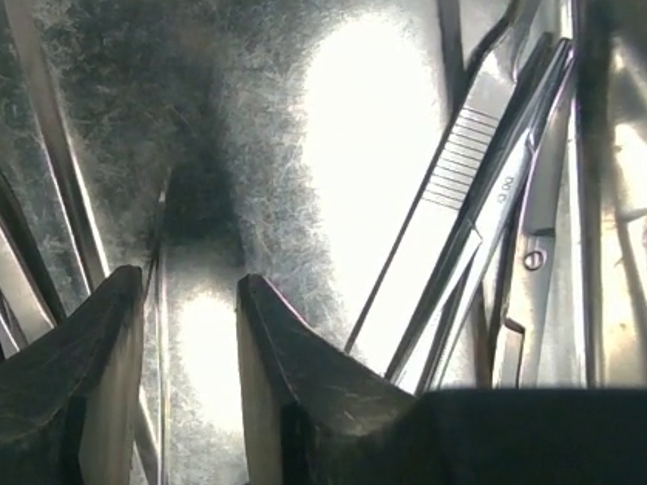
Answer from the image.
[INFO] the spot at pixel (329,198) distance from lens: 16.0 centimeters.
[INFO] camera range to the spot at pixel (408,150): 15.8 centimeters.
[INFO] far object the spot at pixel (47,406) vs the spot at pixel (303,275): The spot at pixel (303,275).
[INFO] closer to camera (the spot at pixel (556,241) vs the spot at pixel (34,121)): The spot at pixel (34,121).
